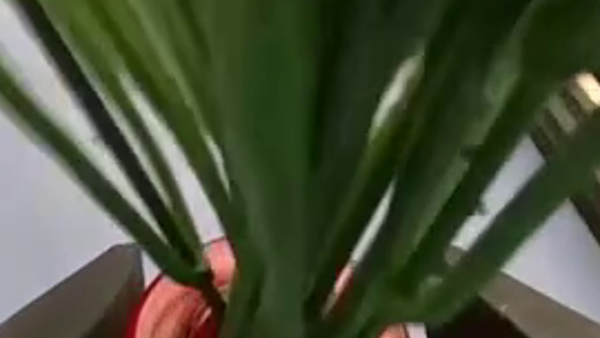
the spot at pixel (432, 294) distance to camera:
7.6cm
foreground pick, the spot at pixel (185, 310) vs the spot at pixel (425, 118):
The spot at pixel (425, 118)
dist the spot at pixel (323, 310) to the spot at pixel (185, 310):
2.4cm
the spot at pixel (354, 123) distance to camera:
6.3cm
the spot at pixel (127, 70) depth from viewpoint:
6.6cm
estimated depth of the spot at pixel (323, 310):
7.8cm
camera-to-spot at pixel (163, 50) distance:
6.2cm
